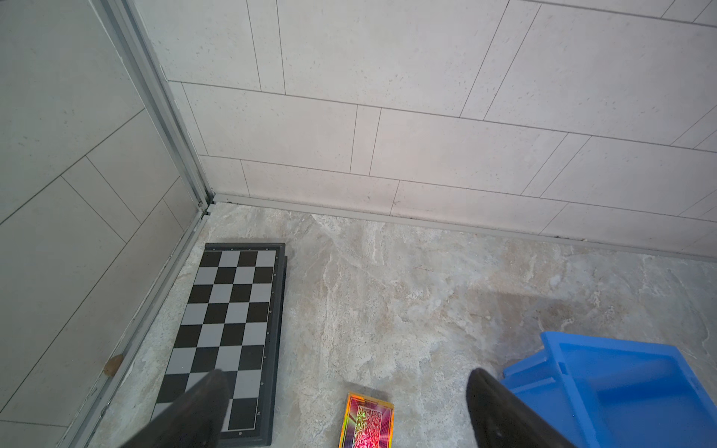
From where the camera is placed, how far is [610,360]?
0.292 metres

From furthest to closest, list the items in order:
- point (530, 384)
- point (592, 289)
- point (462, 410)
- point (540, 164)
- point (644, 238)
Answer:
point (644, 238)
point (592, 289)
point (540, 164)
point (462, 410)
point (530, 384)

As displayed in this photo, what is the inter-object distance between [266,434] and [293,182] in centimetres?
36.6

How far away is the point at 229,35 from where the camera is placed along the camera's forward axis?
1.055 feet

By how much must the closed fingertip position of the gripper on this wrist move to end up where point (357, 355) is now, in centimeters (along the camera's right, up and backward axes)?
(0.8, -11.5, -25.2)

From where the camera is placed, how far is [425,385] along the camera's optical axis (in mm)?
332

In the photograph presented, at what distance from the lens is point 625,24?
0.275 m

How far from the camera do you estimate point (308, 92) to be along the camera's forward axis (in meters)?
0.364

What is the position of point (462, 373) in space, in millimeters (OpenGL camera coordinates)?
(152, -186, -344)

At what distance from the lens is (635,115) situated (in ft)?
1.118

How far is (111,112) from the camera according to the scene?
32.4 cm

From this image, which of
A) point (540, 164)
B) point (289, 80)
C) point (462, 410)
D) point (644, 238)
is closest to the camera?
point (462, 410)

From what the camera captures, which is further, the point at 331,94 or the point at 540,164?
the point at 540,164

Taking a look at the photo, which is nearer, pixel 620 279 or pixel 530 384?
pixel 530 384

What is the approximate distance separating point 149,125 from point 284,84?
0.217 m

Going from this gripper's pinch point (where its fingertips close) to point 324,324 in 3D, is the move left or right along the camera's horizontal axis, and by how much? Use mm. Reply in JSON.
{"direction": "left", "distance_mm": 41}

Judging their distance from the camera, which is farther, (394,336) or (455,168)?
(455,168)

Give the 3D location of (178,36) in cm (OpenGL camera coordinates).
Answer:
(-22.8, 23.6, -32.9)

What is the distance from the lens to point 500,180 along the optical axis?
43.9 centimetres

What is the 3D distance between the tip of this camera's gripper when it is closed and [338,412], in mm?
267

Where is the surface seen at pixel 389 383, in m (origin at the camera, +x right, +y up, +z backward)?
(0.049, -0.191, -0.330)

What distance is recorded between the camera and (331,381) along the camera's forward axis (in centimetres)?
32.6

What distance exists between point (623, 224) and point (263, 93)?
2.260 feet

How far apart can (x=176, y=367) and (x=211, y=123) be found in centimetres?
34.3

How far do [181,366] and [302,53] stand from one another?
0.391 meters

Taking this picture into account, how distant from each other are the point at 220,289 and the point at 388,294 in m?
0.250

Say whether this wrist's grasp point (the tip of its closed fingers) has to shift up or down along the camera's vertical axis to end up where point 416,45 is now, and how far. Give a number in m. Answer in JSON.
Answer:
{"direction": "up", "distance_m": 0.262}
